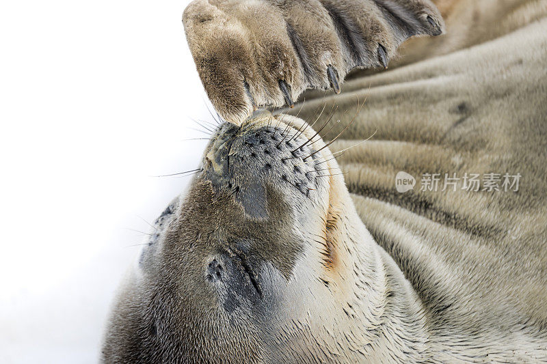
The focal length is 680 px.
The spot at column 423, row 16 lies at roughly 853 mm from the camera.
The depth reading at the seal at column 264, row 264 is 644 mm.
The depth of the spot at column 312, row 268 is 649 mm.
